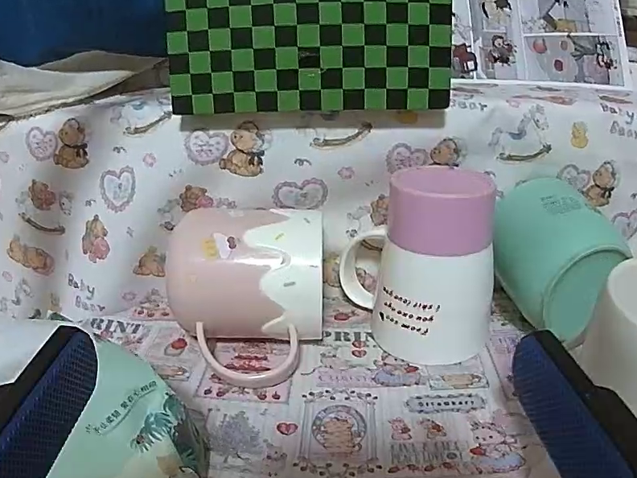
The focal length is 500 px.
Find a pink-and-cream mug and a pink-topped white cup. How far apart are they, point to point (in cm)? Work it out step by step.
Pink-and-cream mug: at (243, 274), depth ≈ 27.6 cm
Pink-topped white cup: at (430, 302), depth ≈ 27.0 cm
Gap across the image ≈ 10.8 cm
Depth gap = 27.6 − 27.0 = 0.6 cm
Distance = √(gap across the image² + depth gap²) = √(10.8² + 0.6²) = 10.8 cm
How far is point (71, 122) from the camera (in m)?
0.329
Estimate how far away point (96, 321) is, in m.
0.334
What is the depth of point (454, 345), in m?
0.275
